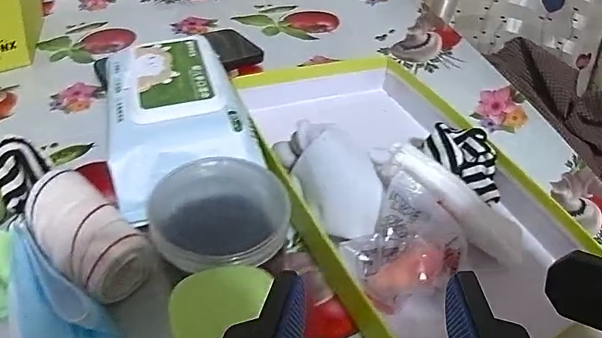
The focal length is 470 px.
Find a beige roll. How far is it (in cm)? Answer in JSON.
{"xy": [87, 235], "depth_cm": 19.5}
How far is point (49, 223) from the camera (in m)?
0.196
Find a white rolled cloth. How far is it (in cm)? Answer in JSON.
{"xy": [336, 175], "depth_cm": 26.8}
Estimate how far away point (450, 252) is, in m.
0.252
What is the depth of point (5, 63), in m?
0.368
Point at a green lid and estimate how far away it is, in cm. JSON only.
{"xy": [215, 311], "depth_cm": 16.8}
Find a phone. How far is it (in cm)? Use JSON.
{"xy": [232, 47], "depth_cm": 44.8}
